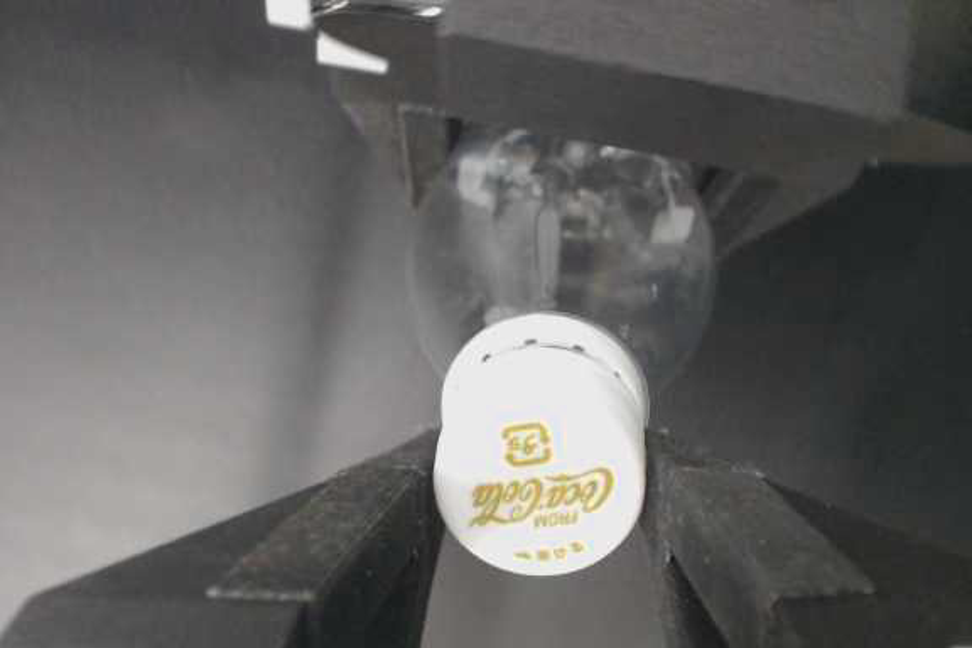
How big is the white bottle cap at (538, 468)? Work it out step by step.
True span ≈ 3.7 cm
Edges: (534, 574), (546, 313)
Span in the image = √((546 - 534)² + (574 - 313)²) = 261 px
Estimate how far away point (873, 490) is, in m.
0.372
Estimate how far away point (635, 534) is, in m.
0.387
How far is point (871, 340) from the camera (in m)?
0.349
